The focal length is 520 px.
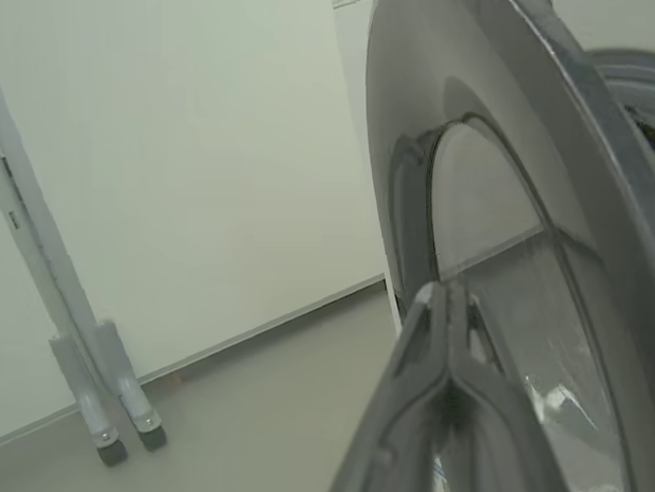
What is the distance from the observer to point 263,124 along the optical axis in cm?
125.1

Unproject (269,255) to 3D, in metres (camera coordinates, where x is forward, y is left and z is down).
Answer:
(1.402, 0.139, 0.023)

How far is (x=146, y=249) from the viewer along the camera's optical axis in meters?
1.260

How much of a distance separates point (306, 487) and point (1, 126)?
82.8 centimetres

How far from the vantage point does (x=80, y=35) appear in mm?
1063

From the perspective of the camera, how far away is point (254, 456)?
100.2cm

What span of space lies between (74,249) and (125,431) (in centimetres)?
37.6

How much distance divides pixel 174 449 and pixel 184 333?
0.342 m

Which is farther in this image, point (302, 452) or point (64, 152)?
point (64, 152)

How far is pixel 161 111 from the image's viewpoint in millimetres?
1164

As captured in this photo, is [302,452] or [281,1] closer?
[302,452]

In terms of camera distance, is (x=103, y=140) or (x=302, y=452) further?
(x=103, y=140)

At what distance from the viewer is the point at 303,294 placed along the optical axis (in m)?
1.490

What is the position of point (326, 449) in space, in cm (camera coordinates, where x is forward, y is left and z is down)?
(96.8, -0.2, 35.9)

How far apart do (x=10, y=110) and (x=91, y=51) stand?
0.174 meters

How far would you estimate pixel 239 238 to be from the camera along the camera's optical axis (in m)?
1.348

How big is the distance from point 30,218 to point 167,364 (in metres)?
0.441

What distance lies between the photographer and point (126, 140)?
3.801 feet

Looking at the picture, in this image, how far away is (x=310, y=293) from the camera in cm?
150.1

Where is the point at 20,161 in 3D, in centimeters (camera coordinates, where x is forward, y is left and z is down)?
(109.7, 54.8, -15.7)

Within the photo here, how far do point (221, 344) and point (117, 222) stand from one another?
1.264 feet
